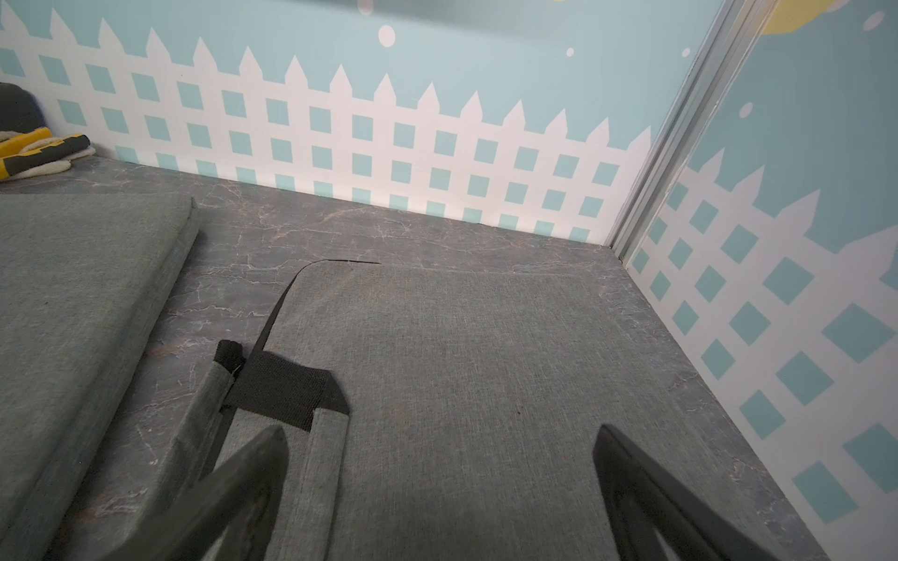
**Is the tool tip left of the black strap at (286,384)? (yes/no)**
no

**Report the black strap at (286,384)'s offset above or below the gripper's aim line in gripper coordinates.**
down 5.8 cm

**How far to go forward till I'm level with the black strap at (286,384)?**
8.5 cm

